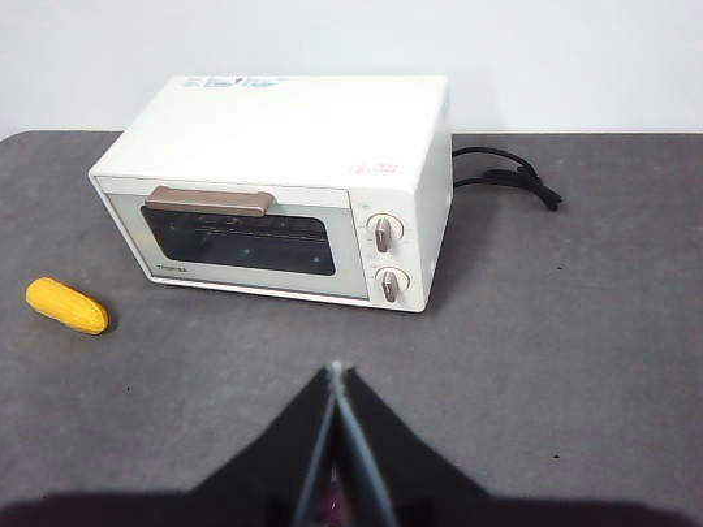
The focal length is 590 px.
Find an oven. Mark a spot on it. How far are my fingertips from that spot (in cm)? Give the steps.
Where the fingertips would meet: at (340, 380), depth ≈ 13.4 cm
Oven: at (280, 191), depth ≈ 57.9 cm
Forward = object depth − fingertip depth = 57.9 − 13.4 = 44.5 cm
Right of the fingertips ≈ -6.0 cm
Down from the fingertips ≈ -10.1 cm
Total distance = √(forward² + right² + down²) = √(44.5² + (-6.0)² + (-10.1)²) = 46.0 cm
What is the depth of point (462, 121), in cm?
92.4
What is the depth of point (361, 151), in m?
0.583
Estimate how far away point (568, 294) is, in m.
0.679
